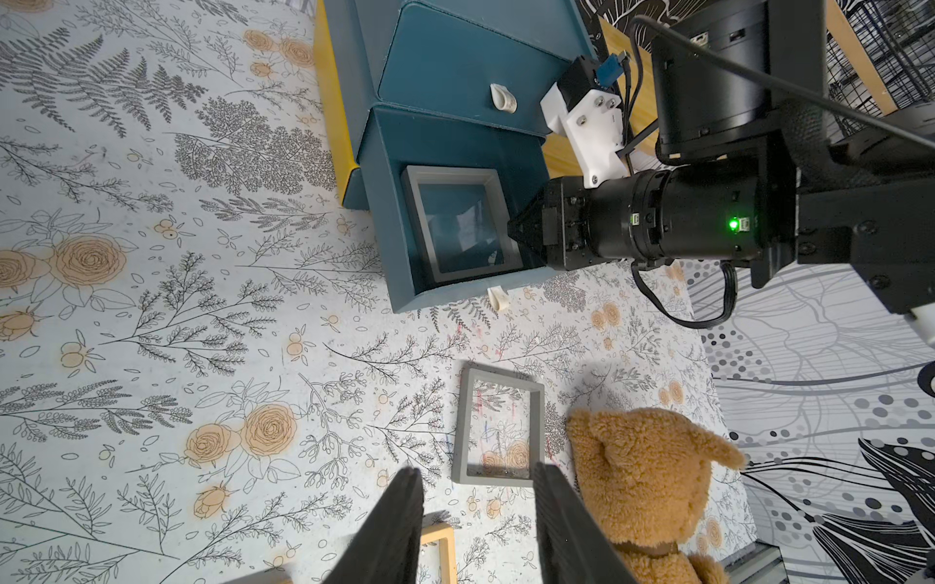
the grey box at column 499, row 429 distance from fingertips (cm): 30.7
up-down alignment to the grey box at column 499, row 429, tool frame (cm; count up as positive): -21.9
